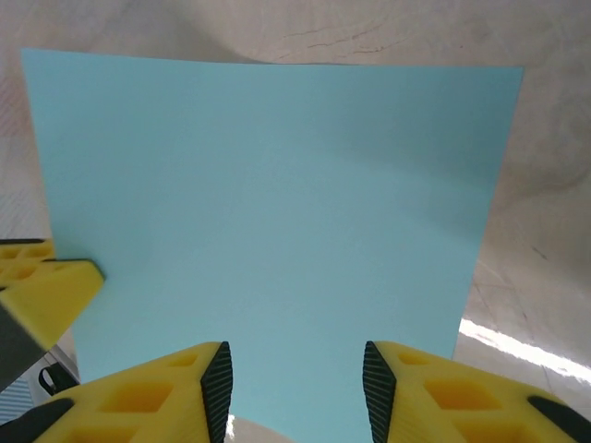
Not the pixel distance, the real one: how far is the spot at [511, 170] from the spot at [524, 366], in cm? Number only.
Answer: 6.3
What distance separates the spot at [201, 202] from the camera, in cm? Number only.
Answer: 16.8
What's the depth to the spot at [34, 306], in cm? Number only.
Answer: 15.5
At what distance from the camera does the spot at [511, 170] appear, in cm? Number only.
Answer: 10.3
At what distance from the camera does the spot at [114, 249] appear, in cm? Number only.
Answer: 17.4
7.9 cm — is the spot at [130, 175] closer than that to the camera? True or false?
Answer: false
